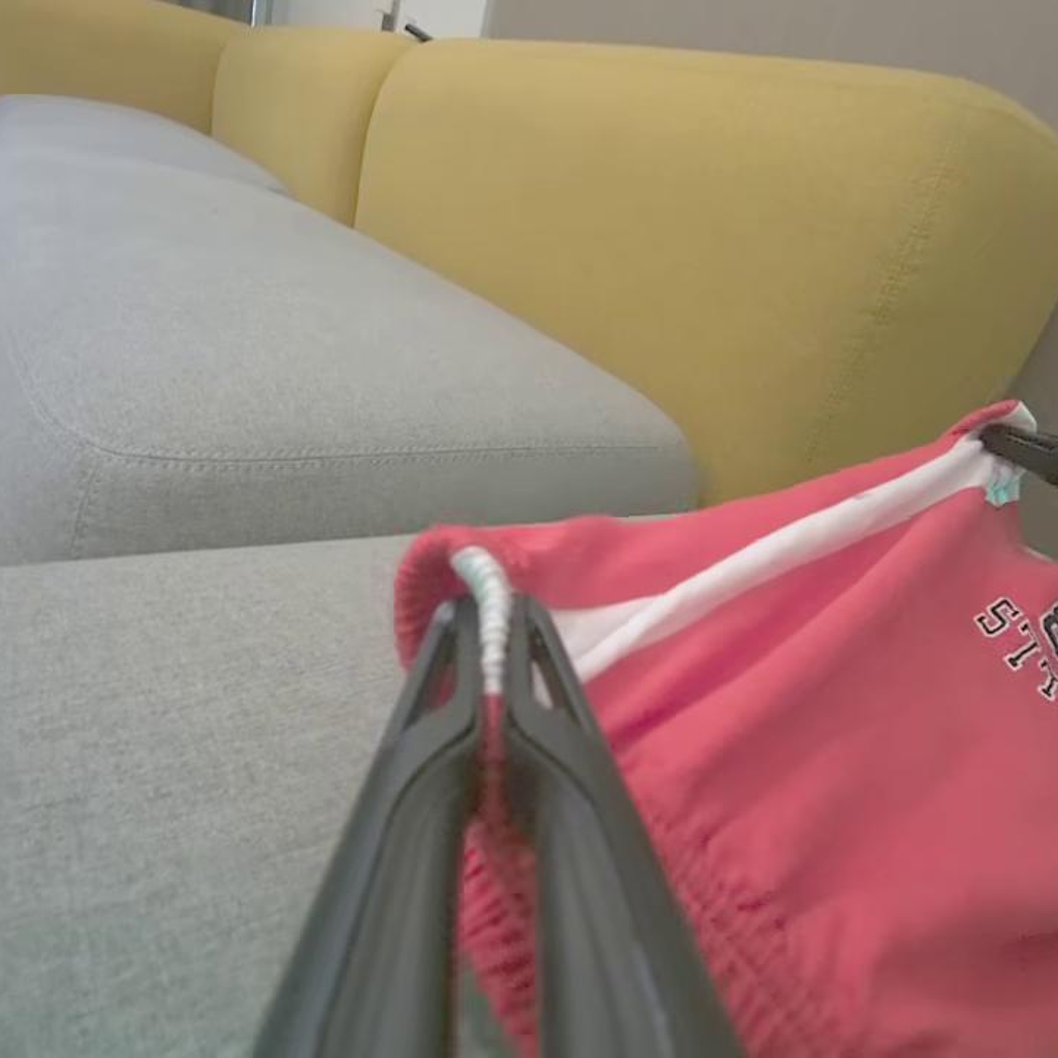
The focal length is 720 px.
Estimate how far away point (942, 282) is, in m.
0.591
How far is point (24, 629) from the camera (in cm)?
19.7
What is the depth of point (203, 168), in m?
1.443
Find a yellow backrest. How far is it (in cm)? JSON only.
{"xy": [778, 229], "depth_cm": 64.6}
